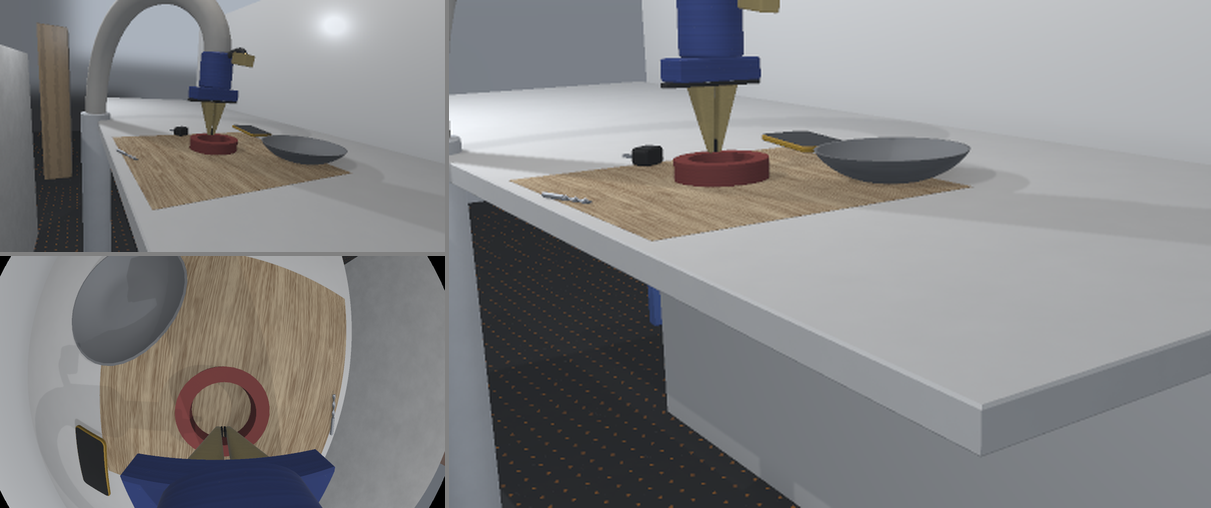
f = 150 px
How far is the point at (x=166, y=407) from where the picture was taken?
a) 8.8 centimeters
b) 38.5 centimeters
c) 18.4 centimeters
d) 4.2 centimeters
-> c) 18.4 centimeters
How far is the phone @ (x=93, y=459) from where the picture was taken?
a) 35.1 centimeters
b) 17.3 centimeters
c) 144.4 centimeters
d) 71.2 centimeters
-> b) 17.3 centimeters
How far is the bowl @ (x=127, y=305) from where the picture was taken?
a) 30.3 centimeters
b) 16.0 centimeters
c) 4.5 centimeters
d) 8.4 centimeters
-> b) 16.0 centimeters
